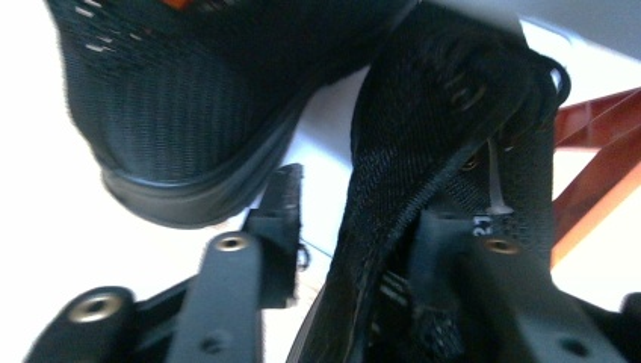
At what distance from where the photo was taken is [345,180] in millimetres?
190

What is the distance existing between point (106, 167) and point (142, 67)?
5.3 centimetres

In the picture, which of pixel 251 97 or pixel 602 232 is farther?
pixel 602 232

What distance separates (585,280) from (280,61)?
200 mm

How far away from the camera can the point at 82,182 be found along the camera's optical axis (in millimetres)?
190

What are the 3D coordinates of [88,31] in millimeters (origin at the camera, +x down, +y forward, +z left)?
(-42, 91, 65)

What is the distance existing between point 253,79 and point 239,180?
0.048 m

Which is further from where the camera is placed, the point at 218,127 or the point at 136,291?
the point at 136,291

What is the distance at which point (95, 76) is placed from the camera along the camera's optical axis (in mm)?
102

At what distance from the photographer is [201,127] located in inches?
5.05

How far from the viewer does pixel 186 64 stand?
4.35 inches

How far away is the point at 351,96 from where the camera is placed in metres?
0.214

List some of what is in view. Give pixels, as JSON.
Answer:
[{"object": "black mesh shoe", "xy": [182, 114]}]

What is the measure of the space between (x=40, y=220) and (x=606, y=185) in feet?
0.896

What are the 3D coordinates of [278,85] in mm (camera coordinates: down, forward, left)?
(-43, 149, 19)

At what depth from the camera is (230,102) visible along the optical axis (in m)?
0.130

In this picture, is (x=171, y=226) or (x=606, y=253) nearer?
(x=171, y=226)

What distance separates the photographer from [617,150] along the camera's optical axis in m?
0.137
